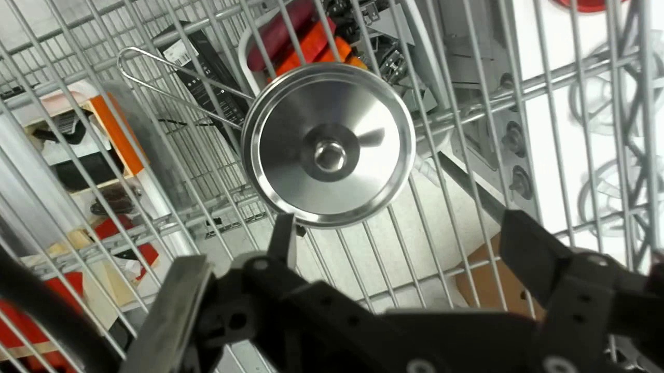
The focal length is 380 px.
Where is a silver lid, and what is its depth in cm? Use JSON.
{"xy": [295, 171], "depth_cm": 23.0}
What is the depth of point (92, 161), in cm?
61.9
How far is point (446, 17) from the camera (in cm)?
68.9
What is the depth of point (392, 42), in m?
0.673
